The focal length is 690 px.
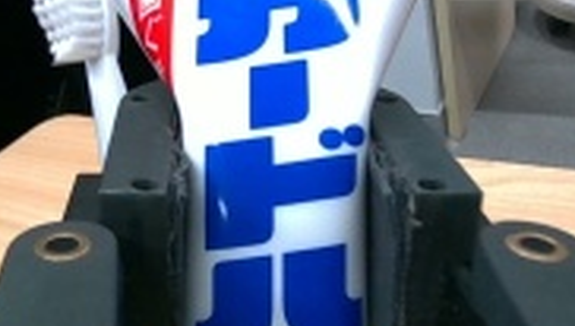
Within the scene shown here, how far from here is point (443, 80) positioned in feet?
4.882

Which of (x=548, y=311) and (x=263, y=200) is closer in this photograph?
(x=548, y=311)

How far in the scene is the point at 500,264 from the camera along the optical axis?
0.073m

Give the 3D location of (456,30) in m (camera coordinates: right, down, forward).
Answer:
(0.348, -0.280, 1.471)

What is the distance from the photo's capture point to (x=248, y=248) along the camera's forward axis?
0.091m

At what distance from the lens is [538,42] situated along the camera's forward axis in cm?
188.1

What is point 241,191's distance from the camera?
0.091 meters

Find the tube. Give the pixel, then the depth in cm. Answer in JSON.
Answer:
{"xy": [279, 159], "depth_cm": 9.1}

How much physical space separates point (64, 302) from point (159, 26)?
40mm

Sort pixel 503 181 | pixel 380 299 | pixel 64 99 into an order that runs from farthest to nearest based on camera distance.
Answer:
pixel 64 99 > pixel 503 181 > pixel 380 299

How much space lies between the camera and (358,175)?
9.3 centimetres

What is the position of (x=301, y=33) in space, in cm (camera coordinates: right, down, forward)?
(0.2, -1.7, 9.0)

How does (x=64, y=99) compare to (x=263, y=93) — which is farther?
(x=64, y=99)

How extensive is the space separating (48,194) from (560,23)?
1.783 m

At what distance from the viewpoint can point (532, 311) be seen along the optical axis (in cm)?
6.6

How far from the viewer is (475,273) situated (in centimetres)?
7.7

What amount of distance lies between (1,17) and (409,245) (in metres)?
1.524

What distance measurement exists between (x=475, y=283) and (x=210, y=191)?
0.034 meters
